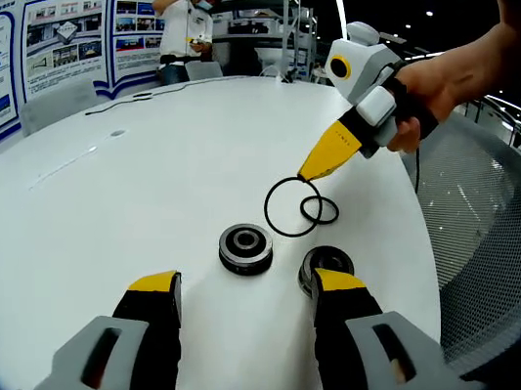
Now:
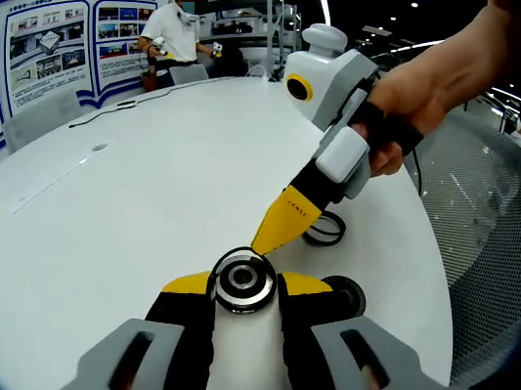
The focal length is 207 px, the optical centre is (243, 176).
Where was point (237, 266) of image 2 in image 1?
[241, 231]
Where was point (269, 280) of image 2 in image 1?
[268, 243]
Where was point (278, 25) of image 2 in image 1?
[293, 27]
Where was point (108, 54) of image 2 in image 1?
[125, 47]
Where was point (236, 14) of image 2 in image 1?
[252, 14]
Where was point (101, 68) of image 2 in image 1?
[117, 61]
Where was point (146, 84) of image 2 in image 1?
[161, 78]
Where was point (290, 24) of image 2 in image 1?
[306, 27]
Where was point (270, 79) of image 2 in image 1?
[283, 80]
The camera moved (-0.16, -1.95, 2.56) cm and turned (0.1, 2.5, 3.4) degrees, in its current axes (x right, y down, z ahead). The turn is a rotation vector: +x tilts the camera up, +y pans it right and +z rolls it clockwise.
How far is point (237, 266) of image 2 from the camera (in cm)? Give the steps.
Match in image 1: (241, 231)
Lens distortion: too large to triangulate
Estimated depth ≈ 13.6 cm
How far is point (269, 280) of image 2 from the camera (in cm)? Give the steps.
Match in image 1: (268, 243)
Lens distortion: too large to triangulate
Estimated depth ≈ 12.7 cm
